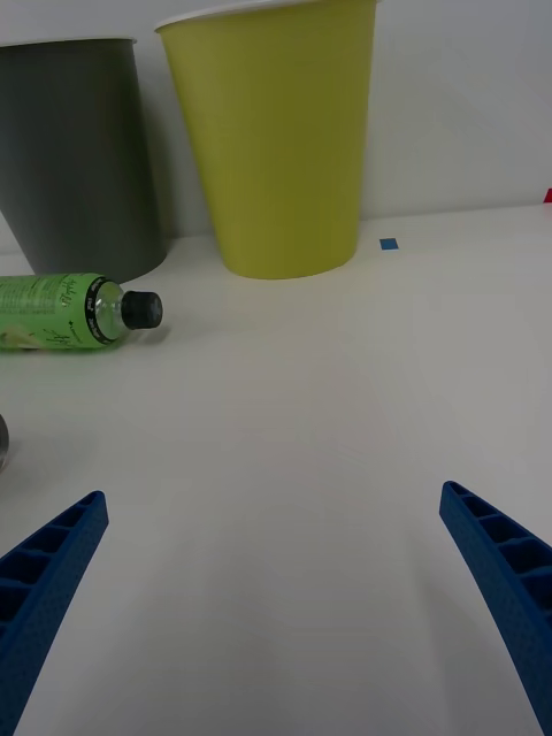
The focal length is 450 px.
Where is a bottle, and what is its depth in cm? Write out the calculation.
Position in the image: (70, 311)
Edges: (81, 273), (81, 350)
Apparent span = 350 − 273 = 77 px
Actual span ≈ 6.4 cm
Distance = focal length × actual span ÷ apparent span = 450 × 6.4 ÷ 77 = 37.4 cm
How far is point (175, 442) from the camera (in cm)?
28.1
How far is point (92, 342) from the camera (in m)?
0.370
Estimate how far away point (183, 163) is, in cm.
57.8
